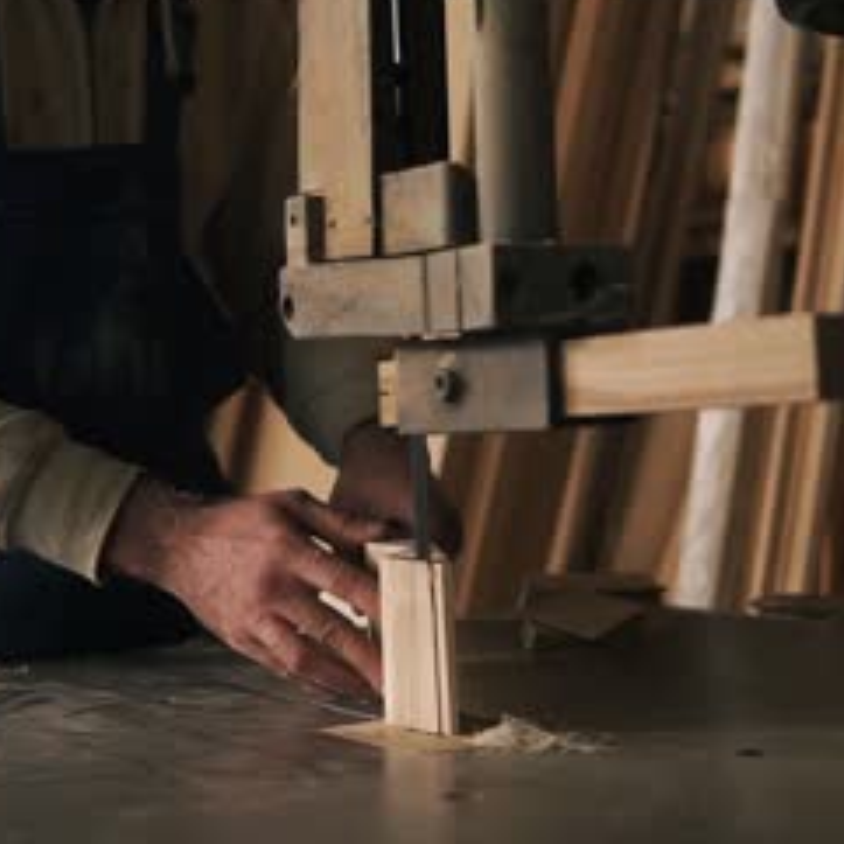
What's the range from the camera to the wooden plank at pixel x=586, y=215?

I'd estimate 3.80 m.

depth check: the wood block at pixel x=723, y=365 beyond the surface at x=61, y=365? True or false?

false

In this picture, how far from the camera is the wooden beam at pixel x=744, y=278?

It's roughly 3.63 m from the lens.

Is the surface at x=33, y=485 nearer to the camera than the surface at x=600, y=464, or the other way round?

The surface at x=33, y=485, by the look of it.

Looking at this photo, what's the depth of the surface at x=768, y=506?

Close to 3.68 m.

